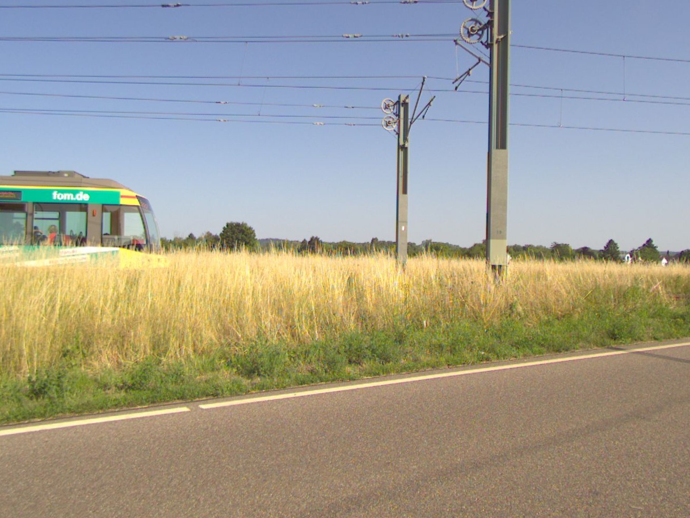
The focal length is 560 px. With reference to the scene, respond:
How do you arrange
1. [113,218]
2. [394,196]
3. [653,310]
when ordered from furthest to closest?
[394,196], [113,218], [653,310]

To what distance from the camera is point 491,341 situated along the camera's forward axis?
7961 mm

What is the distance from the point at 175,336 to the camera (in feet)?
23.7

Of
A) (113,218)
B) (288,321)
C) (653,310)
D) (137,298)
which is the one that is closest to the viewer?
(137,298)

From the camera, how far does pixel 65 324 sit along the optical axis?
6.61 meters

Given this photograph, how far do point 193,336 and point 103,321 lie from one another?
1.15 m

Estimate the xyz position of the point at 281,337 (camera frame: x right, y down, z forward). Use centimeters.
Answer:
(-88, 105, 775)

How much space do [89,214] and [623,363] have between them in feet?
55.9

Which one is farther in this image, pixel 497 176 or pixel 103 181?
pixel 103 181

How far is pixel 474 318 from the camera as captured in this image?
950cm

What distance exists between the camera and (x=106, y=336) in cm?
670

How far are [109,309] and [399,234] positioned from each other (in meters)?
15.6

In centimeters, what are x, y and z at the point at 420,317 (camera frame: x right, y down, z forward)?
(120, 91, 910)

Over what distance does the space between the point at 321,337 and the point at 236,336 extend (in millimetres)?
1150

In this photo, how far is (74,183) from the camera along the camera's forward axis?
16.4 m

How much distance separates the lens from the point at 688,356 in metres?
8.12

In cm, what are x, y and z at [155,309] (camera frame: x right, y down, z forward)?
(-263, 68, 763)

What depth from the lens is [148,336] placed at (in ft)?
23.4

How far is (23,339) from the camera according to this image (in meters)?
6.24

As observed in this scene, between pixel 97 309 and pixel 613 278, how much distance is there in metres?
10.6

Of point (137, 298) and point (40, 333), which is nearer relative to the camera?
point (40, 333)

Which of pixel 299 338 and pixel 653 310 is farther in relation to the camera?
pixel 653 310

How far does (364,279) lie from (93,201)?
1292 centimetres
